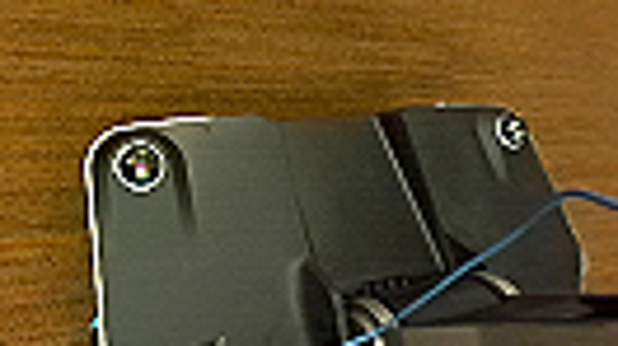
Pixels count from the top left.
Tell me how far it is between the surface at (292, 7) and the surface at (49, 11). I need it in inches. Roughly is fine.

18 in

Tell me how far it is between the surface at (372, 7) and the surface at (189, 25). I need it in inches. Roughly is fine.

16 in

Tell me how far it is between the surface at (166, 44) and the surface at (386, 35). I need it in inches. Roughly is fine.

19 in

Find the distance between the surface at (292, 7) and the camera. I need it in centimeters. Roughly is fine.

90 cm

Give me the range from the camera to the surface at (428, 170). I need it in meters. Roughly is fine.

0.59 m

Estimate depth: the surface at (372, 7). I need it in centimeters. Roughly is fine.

97 cm

